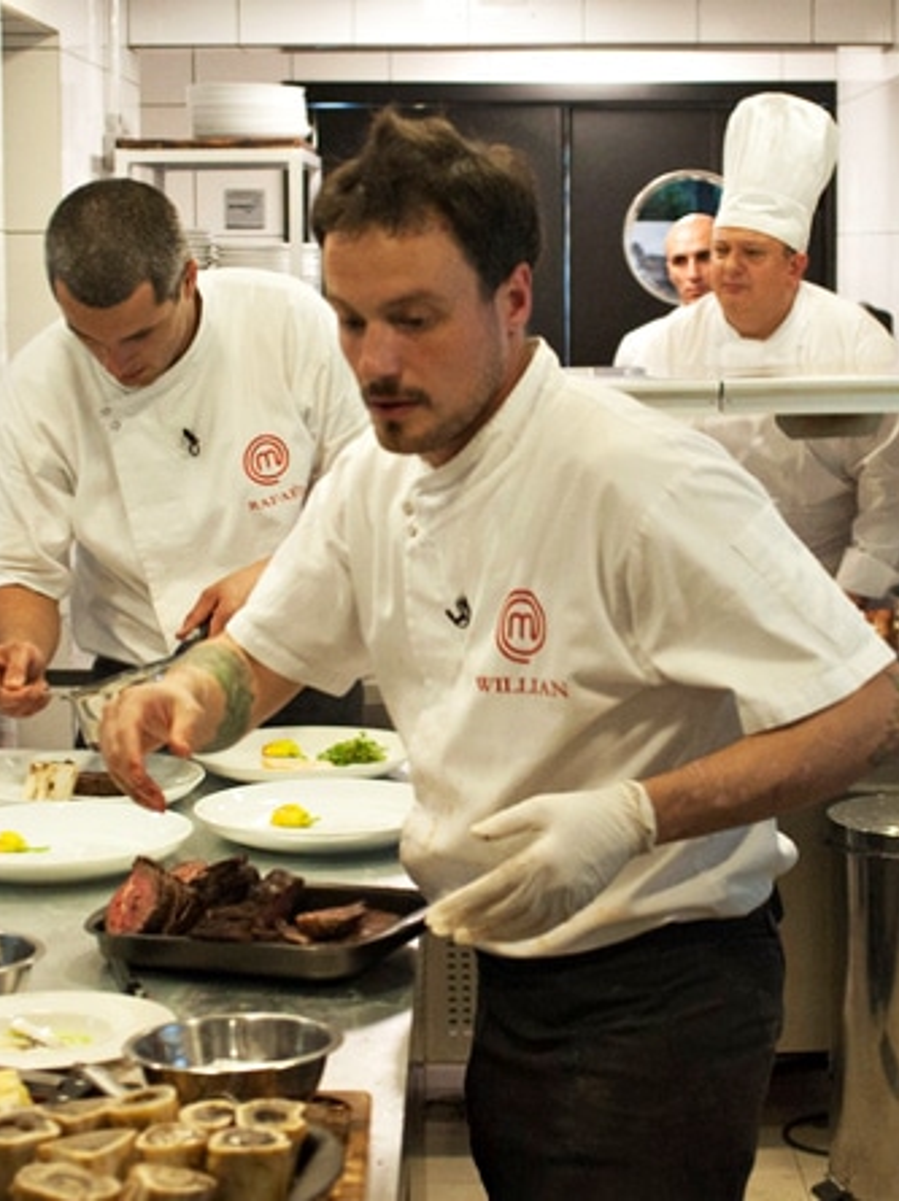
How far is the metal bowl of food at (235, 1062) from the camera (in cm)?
205.5
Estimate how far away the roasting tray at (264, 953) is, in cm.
242.2
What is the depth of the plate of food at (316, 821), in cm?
305.9
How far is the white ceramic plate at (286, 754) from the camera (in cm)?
338.5
